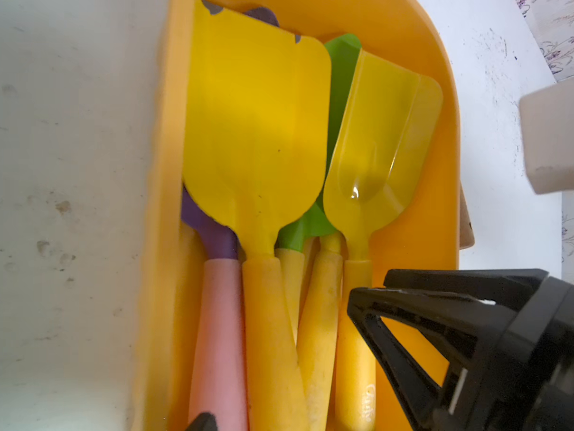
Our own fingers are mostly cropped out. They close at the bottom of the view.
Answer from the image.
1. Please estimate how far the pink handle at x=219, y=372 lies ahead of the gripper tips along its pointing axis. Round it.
3 centimeters ahead.
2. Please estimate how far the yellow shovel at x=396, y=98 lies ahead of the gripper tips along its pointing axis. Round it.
14 centimeters ahead.
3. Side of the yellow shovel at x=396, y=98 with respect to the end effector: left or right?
Right, no doubt.
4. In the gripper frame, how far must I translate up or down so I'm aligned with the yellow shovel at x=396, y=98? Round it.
Go 8 centimeters up.
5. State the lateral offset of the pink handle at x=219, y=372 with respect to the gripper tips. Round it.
5 centimeters left, approximately.
